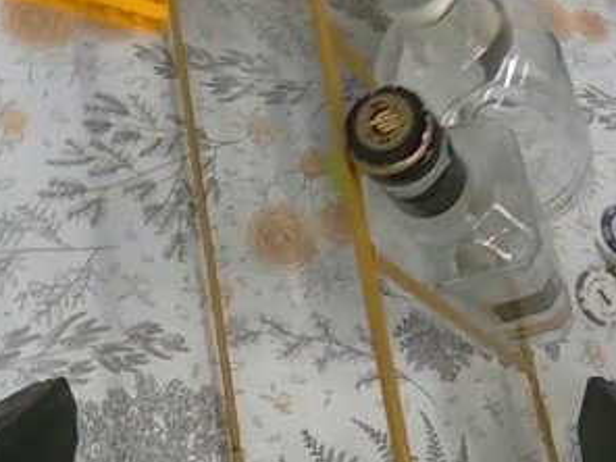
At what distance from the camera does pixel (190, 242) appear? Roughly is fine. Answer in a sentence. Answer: Its depth is about 49 cm.
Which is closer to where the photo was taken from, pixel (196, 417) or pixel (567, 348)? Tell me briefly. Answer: Pixel (196, 417), it seems.
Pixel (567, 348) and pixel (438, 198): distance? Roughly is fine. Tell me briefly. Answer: Best guess: 28 cm.
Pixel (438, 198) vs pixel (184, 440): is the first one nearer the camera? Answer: Yes
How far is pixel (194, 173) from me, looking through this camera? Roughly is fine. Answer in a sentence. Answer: That's 50 cm.
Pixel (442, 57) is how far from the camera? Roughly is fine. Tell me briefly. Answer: 40 cm from the camera.
